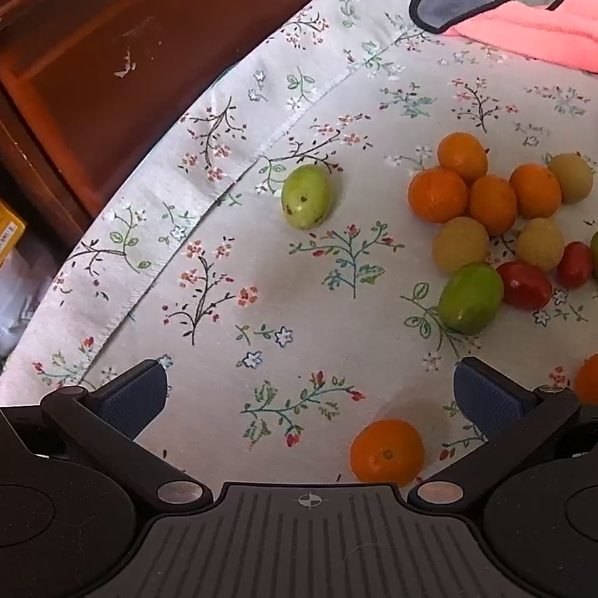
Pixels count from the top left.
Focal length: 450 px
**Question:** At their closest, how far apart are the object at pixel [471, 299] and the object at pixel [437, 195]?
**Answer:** 3.3 centimeters.

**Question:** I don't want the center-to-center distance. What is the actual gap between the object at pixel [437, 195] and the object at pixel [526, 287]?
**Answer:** 3.4 centimeters.

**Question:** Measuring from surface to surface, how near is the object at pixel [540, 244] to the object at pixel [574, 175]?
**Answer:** 3.5 centimeters.

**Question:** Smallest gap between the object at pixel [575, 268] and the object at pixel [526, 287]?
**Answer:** 1.2 centimeters.

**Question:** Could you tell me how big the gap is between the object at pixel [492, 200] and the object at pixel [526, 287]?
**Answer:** 2.1 centimeters.

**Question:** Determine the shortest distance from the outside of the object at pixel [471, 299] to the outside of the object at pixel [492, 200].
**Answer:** 2.8 centimeters.

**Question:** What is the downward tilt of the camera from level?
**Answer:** 63°.

